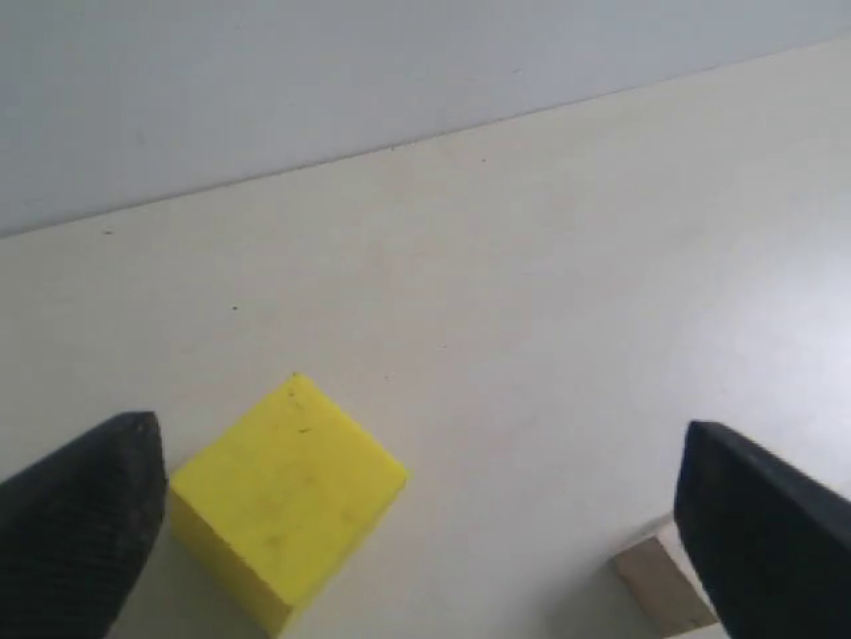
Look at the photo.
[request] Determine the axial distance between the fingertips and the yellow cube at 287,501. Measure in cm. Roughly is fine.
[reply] Roughly 8 cm ahead of the tips.
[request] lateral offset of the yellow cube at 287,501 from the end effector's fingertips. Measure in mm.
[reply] 47 mm left, approximately.
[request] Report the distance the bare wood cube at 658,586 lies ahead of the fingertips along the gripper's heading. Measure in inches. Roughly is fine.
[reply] Around 5 in to go.
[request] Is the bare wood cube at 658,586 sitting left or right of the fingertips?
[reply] My answer: right.
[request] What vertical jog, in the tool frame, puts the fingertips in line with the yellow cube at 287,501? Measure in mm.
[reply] Move 70 mm down.
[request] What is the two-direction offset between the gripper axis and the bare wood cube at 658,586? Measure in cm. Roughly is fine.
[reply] Move 10 cm right and 14 cm down.
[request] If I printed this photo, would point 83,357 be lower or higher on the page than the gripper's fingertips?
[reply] Point 83,357 is higher in the photo.
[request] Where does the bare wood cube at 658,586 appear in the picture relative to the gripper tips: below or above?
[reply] The bare wood cube at 658,586 appears below the gripper tips in the picture.
